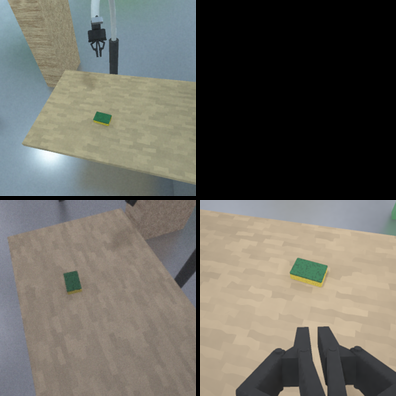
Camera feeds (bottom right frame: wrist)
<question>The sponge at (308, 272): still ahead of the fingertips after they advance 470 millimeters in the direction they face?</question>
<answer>nope</answer>
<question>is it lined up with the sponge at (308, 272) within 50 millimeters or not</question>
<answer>yep</answer>
